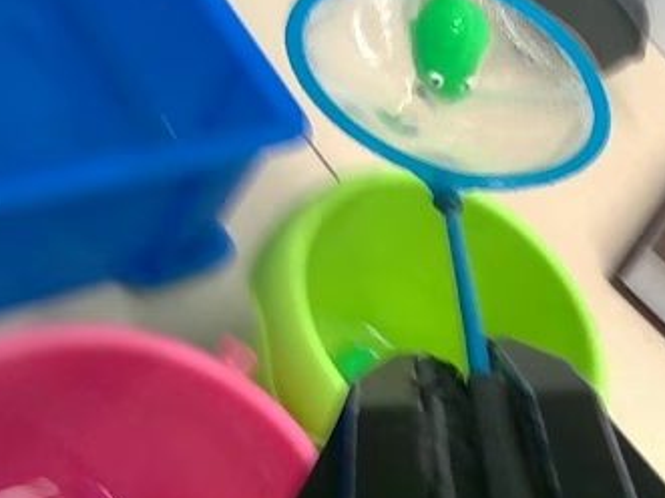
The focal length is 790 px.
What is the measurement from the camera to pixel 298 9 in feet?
0.635

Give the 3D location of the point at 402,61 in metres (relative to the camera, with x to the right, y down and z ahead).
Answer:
(0.016, -0.043, 0.184)

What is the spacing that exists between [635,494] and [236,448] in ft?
0.525

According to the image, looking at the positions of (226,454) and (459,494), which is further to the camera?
(226,454)

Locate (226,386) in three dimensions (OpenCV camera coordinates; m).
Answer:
(-0.027, 0.035, 0.203)

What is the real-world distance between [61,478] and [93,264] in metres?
0.078

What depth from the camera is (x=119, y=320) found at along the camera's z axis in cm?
28.1

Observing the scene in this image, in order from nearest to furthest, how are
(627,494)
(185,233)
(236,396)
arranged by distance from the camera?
1. (627,494)
2. (236,396)
3. (185,233)

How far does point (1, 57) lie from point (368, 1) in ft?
0.664

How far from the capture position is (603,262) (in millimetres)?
431

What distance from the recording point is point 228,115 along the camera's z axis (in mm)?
291

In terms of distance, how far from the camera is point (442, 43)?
181 millimetres

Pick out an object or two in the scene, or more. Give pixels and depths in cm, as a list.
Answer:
- green toy fish (447,27): 18.0 cm

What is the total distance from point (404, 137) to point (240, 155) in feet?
0.289

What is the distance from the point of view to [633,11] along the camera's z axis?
1.653ft

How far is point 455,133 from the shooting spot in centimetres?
17.7

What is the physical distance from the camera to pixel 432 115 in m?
0.181

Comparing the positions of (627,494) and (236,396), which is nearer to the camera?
(627,494)
